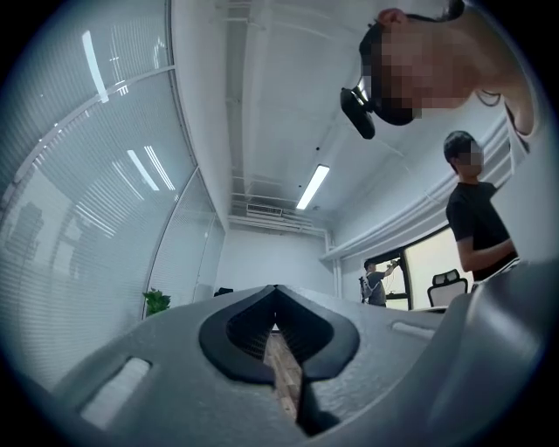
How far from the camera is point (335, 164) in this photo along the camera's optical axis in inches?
96.02

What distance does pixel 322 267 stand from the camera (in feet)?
12.32

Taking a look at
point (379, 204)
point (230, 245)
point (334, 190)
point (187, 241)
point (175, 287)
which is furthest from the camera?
point (230, 245)

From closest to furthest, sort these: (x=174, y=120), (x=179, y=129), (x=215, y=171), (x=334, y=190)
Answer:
(x=174, y=120) → (x=179, y=129) → (x=215, y=171) → (x=334, y=190)

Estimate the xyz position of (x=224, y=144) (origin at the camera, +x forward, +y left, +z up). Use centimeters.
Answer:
(211.0, 98.8, 144.7)

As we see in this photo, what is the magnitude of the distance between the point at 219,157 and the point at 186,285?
81.15 inches

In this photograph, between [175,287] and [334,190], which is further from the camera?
[334,190]

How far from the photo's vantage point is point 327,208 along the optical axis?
146.34 inches

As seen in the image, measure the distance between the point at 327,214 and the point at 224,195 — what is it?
3012 mm

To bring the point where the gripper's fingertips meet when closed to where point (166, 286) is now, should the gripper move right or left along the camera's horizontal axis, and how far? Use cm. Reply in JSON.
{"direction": "left", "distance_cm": 116.3}

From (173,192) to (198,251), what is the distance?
1071 millimetres

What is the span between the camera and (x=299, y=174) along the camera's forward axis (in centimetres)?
283.8

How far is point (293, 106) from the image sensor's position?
1628mm

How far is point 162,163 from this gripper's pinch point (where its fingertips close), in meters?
1.34

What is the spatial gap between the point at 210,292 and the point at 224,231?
1533 mm

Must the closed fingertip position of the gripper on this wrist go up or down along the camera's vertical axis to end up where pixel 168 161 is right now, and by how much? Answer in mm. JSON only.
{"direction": "up", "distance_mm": 596}

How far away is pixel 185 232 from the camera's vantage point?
4.591ft

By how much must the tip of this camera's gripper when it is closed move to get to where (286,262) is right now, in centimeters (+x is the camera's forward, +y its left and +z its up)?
(349.0, -19.6, -105.4)

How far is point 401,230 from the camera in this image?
1.93 m

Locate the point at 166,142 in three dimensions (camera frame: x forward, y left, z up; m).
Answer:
(0.803, 0.947, 0.679)

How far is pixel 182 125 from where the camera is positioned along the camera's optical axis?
908 mm

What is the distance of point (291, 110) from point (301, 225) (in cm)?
270.1

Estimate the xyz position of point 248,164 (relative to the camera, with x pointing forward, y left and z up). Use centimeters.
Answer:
(256.7, 62.9, 121.9)

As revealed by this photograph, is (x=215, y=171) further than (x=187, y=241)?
Yes

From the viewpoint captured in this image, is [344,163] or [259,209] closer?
[344,163]

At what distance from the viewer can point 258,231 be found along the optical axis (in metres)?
3.85

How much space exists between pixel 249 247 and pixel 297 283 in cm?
165.4
